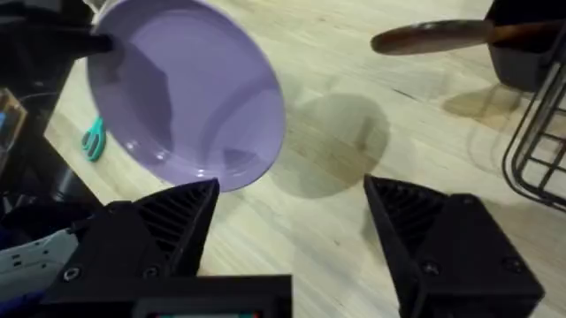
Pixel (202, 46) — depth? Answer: 25.3 cm or so.
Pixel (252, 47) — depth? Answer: 23.8 cm or so.
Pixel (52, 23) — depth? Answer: 21.9 cm or so.
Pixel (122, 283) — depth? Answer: 10.9 cm or so.
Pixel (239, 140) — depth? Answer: 29.0 cm or so.
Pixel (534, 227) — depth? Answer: 32.8 cm or so.
